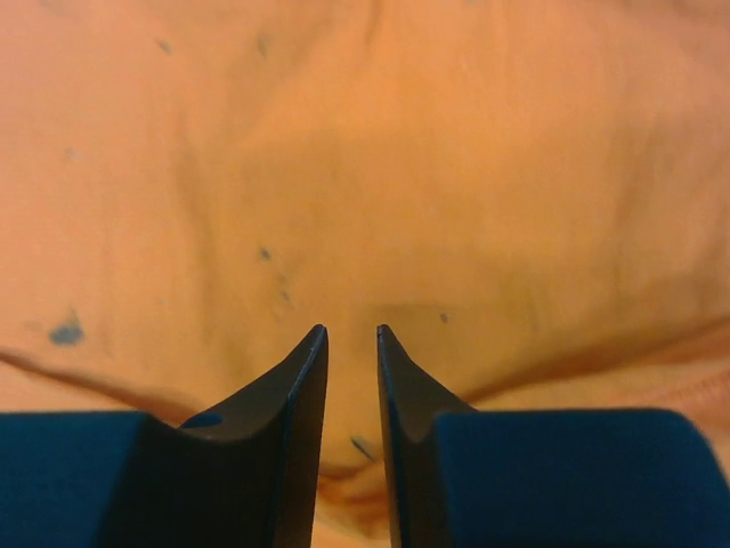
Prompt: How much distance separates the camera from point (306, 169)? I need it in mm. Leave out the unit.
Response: 173

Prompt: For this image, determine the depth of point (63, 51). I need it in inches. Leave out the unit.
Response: 7

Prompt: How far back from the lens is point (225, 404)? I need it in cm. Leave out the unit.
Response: 9

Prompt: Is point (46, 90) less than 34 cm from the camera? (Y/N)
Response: Y.

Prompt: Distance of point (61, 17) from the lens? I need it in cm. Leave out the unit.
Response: 18

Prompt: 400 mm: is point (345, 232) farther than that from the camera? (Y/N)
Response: N.

